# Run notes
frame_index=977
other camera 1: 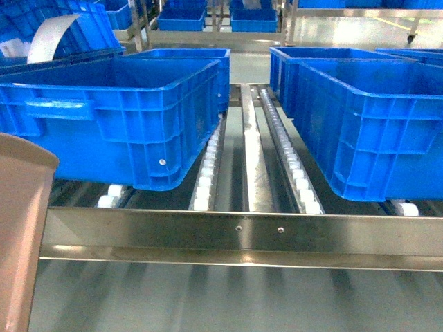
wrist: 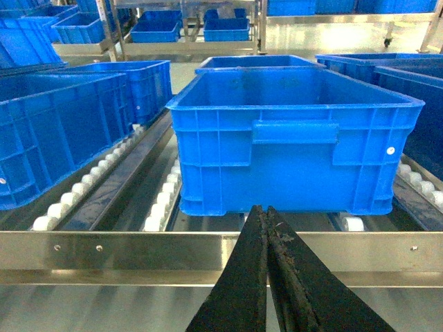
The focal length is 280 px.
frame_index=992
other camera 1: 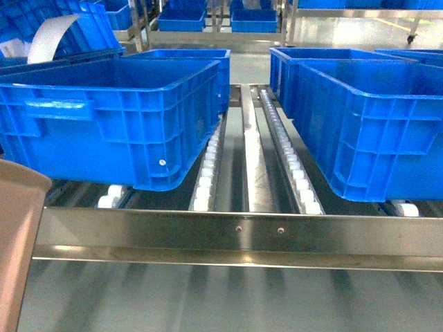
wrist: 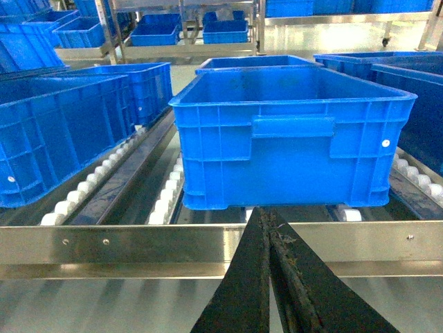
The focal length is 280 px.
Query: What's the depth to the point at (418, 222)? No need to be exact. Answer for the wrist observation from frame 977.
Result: 37 centimetres
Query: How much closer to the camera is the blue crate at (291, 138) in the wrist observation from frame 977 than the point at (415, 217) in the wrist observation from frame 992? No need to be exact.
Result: 6 centimetres
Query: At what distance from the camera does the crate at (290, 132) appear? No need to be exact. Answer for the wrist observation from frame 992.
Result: 35 centimetres
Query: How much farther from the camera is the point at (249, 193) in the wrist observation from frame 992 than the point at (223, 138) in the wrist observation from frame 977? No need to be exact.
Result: 6 centimetres
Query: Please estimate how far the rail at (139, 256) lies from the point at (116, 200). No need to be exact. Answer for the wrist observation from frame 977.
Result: 12 centimetres
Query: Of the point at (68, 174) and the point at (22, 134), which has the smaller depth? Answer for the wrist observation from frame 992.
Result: the point at (22, 134)
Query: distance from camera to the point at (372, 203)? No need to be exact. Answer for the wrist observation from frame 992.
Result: 41 centimetres
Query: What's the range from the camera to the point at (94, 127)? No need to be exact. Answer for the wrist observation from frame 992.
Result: 61 centimetres
